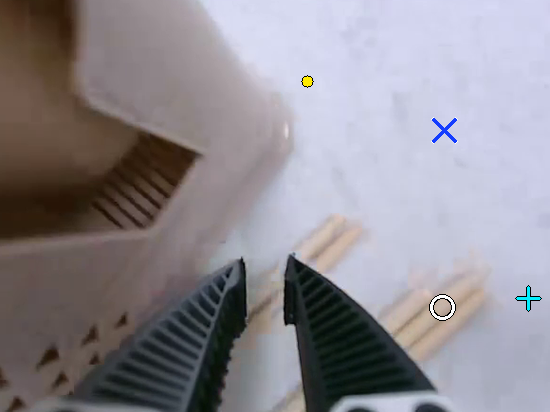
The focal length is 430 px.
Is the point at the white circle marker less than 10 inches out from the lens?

yep

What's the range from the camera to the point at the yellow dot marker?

6.4 inches, roughly.

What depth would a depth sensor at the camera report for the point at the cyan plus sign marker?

Close to 5.7 inches.

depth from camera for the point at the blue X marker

6.0 inches from the camera.

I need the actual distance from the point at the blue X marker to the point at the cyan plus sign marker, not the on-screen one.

That's roughly 2.5 inches.

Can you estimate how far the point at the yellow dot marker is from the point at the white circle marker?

Close to 3.7 inches.

